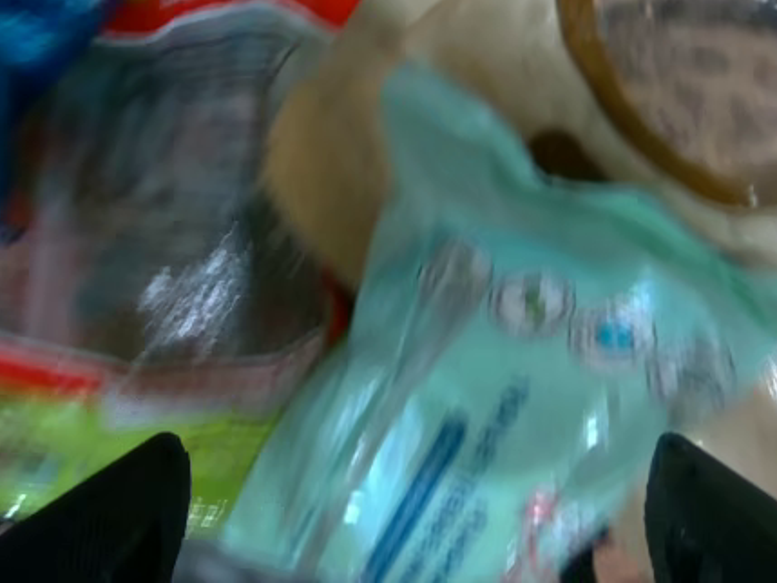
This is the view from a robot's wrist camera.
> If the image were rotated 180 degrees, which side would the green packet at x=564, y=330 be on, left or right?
left
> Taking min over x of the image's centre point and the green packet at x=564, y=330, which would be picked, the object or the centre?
the centre
